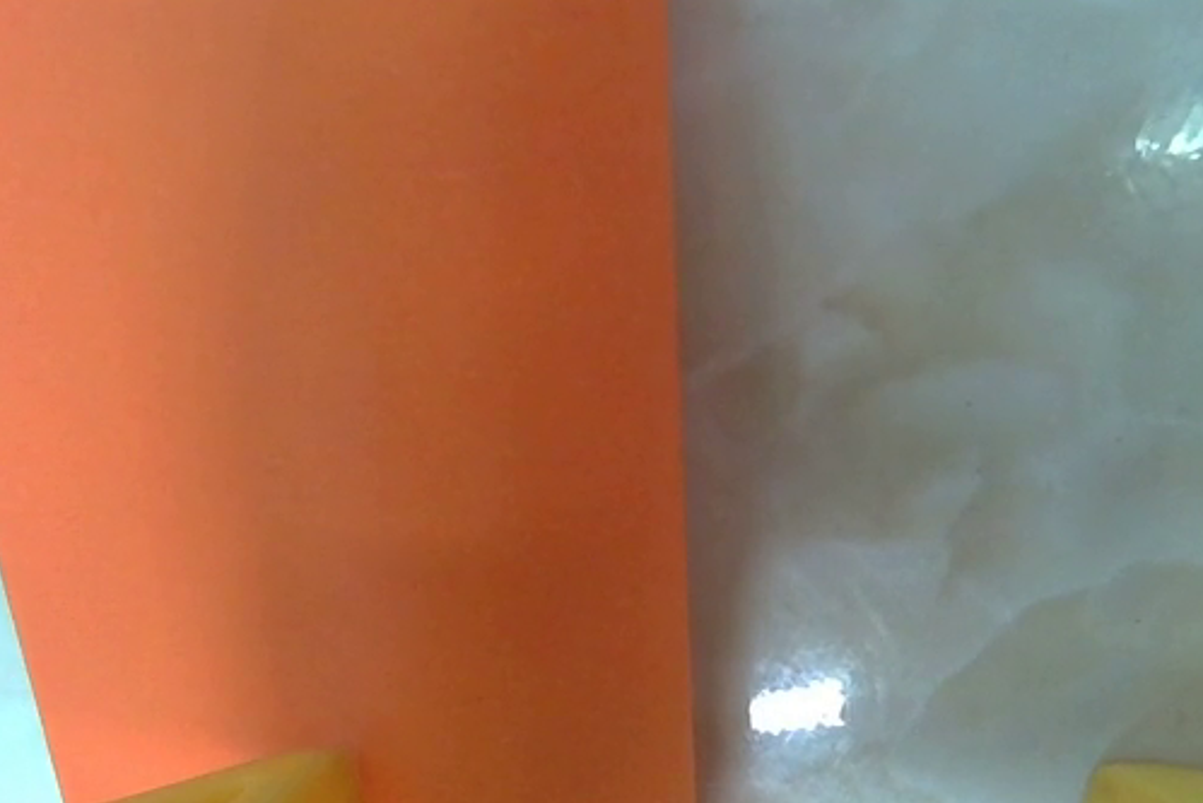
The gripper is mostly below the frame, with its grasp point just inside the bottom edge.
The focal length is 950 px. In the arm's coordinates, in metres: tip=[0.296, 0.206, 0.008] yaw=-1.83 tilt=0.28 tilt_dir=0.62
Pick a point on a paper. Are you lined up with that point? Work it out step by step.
Paper: pixel (343, 331)
Going straight down, the gripper lands at: (740, 772)
Error right in the image ≈ -0.037 m
Error up in the image ≈ 0.045 m
Image right, in the arm's axes = (cos(yaw), sin(yaw)) = (cos(-1.83), sin(-1.83)) = (-0.256, -0.967)
Image up, in the arm's axes = (-sin(yaw), cos(yaw)) = (0.967, -0.256)
Move = error right * image right + error up * image up = -0.037 * (-0.256, -0.967) + 0.045 * (0.967, -0.256) = (0.053, 0.024) m
Target = tip + move = (0.296, 0.206) + (0.053, 0.024) = (0.349, 0.230) m
Distance to move = sqrt(0.053^2 + 0.024^2) = 0.058 m
Lined up (within 0.02 m)? 0.058 >= 0.02, so no
